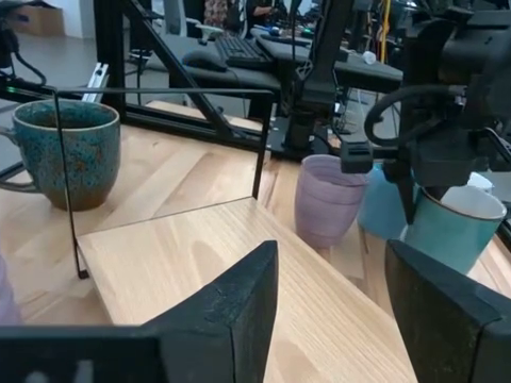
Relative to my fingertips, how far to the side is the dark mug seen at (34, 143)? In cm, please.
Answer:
Approximately 29.2 centimeters to the left.
